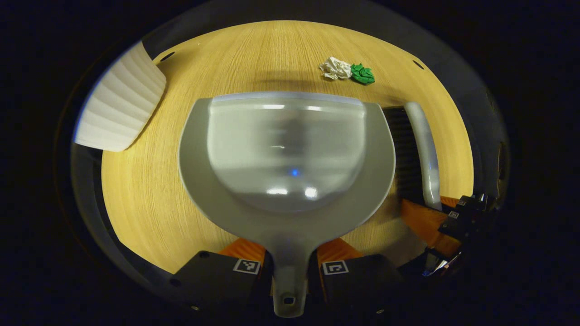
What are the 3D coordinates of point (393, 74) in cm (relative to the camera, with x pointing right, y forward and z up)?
(32.4, 27.5, 31.9)

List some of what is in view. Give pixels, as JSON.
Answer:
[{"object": "green paper ball", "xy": [362, 73]}, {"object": "white ribbed garbage bin", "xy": [120, 106]}, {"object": "white paper ball", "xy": [335, 68]}, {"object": "wooden tabletop", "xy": [149, 203]}, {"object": "dustpan", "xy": [285, 158]}]

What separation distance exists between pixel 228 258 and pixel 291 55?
1.302 ft

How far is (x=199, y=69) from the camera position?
0.223 metres

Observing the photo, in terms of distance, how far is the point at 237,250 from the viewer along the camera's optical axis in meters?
0.082

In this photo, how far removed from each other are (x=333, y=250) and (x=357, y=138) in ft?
0.464

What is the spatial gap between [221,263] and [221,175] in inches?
4.35

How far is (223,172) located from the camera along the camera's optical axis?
0.496 feet

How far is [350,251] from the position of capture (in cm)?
8.0

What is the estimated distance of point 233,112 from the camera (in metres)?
0.153

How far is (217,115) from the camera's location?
0.497 ft

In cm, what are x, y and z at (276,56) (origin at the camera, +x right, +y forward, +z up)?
(-3.1, 24.1, 28.2)

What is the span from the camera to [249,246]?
3.55 inches

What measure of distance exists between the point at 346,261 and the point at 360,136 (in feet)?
0.505

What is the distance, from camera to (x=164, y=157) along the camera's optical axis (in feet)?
0.669
